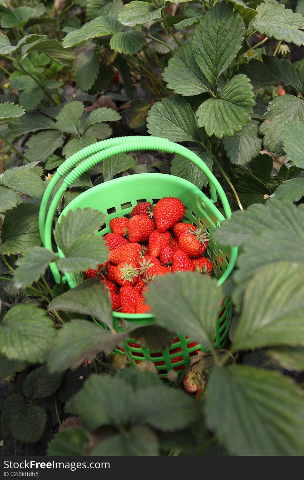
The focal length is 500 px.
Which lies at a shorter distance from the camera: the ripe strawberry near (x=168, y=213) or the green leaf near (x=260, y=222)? the green leaf
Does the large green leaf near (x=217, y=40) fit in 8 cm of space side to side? yes
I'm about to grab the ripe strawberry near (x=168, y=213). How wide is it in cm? approx. 3.3 cm
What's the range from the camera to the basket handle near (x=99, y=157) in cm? approx. 47.3 cm
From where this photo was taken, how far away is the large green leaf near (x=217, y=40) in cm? approx. 55.3 cm
